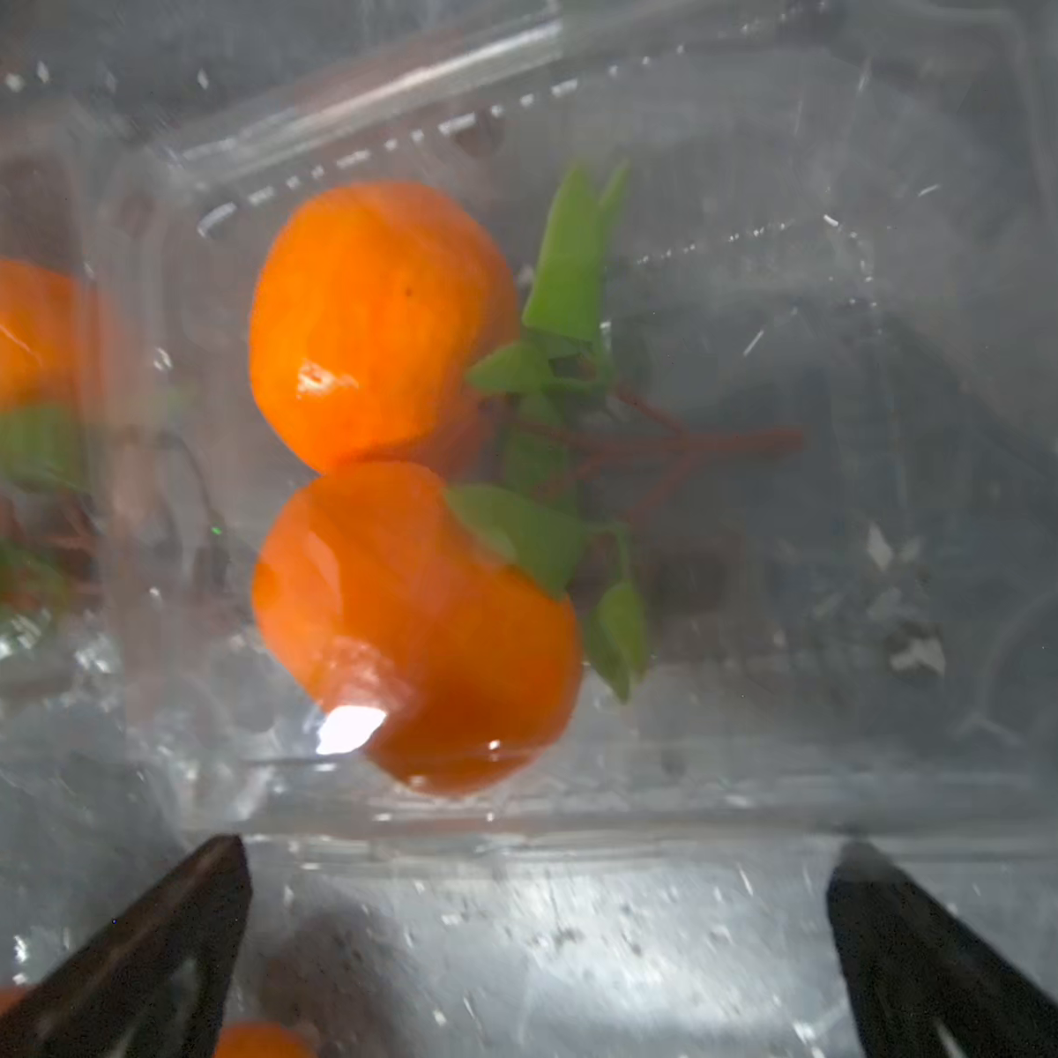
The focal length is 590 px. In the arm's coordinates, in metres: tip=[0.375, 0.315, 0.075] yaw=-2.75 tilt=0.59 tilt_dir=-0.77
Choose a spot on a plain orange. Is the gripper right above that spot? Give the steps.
Plain orange: pixel (385, 299)
Where the gripper would land: (608, 760)
Offset right in the image ≈ -0.039 m
Offset up in the image ≈ 0.097 m
Image right, in the arm's axes = (cos(yaw), sin(yaw)) = (cos(-2.75), sin(-2.75)) = (-0.924, -0.382)
Image up, in the arm's axes = (-sin(yaw), cos(yaw)) = (0.382, -0.924)
Move = offset right × image right + offset up × image up = -0.039 × (-0.924, -0.382) + 0.097 × (0.382, -0.924) = (0.073, -0.075) m
Goal = tip + move = (0.375, 0.315) + (0.073, -0.075) = (0.448, 0.240) m
Distance to move = √(0.073² + (-0.075)²) = 0.105 m
Lined up (within 0.02 m)? 0.105 ≥ 0.02, so no
